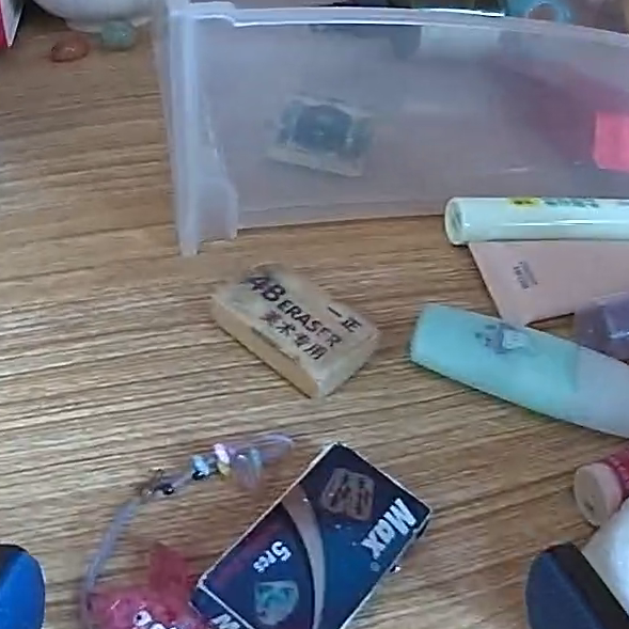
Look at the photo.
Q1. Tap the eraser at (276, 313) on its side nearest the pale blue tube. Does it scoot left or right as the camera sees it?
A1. left

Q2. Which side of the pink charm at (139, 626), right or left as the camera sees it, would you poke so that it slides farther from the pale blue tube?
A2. right

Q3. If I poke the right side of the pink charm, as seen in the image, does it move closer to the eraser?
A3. no

